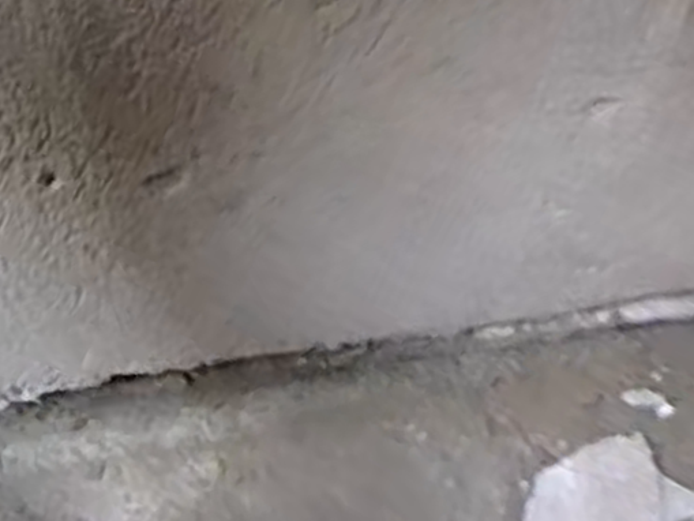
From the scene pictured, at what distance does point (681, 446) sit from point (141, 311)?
0.468 meters

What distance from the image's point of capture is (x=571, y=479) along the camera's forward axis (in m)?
0.839

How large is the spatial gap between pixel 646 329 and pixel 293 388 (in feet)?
0.946

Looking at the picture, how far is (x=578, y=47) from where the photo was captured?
501 millimetres

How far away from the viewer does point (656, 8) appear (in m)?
0.490

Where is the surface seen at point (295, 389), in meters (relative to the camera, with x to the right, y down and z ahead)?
(-0.044, 0.107, 0.880)

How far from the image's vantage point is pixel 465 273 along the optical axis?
710 mm

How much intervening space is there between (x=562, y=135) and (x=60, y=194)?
0.258m

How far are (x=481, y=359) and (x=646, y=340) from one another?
0.442 feet

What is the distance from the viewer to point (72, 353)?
0.678m

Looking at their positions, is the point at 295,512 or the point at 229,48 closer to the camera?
the point at 229,48

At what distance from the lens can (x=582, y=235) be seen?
690 millimetres

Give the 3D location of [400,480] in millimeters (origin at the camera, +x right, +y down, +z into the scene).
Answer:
(40, 172, 843)

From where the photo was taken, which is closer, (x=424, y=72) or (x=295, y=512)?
(x=424, y=72)

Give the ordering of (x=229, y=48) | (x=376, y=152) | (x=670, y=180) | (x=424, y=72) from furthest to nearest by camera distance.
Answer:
1. (x=670, y=180)
2. (x=376, y=152)
3. (x=424, y=72)
4. (x=229, y=48)

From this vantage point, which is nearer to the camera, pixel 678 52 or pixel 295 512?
pixel 678 52

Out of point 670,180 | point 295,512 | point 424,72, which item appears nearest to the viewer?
point 424,72

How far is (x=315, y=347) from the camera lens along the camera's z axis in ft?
2.515

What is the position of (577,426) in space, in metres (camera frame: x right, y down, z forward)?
(0.183, 0.134, 0.892)

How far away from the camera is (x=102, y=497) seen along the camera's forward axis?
0.855 metres

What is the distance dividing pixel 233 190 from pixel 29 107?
0.136 metres

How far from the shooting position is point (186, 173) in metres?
0.527

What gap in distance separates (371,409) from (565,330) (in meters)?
0.165
